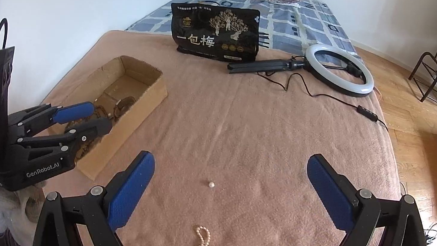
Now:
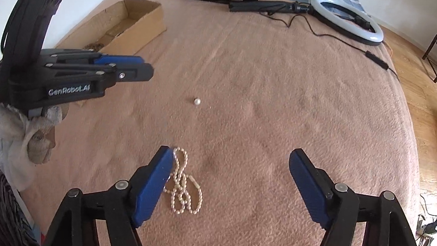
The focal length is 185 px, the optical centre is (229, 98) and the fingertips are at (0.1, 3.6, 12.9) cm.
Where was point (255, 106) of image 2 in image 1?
[262, 185]
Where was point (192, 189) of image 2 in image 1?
out of view
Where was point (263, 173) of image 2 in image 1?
[271, 239]
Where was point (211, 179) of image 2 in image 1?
out of view
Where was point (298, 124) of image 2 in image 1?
[298, 196]
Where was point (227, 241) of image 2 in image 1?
out of view
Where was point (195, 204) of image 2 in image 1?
out of view
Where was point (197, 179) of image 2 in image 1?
out of view
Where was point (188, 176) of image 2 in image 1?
out of view
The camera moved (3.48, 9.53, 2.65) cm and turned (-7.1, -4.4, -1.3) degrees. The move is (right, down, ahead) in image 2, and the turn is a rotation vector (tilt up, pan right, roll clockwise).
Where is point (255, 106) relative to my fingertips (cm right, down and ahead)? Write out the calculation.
Match in image 1: (262, 185)
Lens distortion: too large to triangulate
Depth by eye ≈ 25.6 cm
Right of the camera = (x − centre x) × depth ÷ focal length = (255 − 229) × 25.6 ÷ 185 = 3.6 cm
Down from the camera = (y − centre y) × depth ÷ focal length = (106 − 98) × 25.6 ÷ 185 = 1.1 cm
Offset = (right, down, depth) − fingertips = (3.6, 1.1, 25.6) − (0.1, 3.6, 12.9) = (3.5, -2.5, 12.7) cm
Is that point where the fingertips would close? no
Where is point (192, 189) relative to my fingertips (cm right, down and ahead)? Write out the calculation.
Match in image 1: out of view, so can't triangulate
Depth by eye ≈ 18.6 cm
Right of the camera ≈ -4.1 cm
Down from the camera ≈ 10.2 cm
Offset = (right, down, depth) − fingertips = (-4.1, 10.2, 18.6) − (0.1, 3.6, 12.9) = (-4.2, 6.6, 5.7) cm
Is that point where the fingertips would close? no
